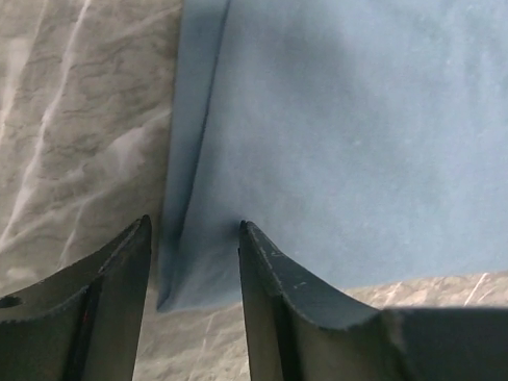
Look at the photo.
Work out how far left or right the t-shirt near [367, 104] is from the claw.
6.9 centimetres to the right
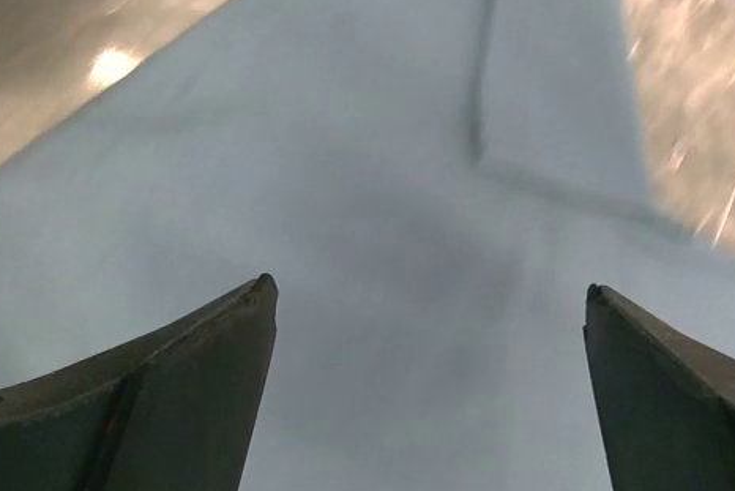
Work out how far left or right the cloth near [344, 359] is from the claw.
4.5 centimetres to the left
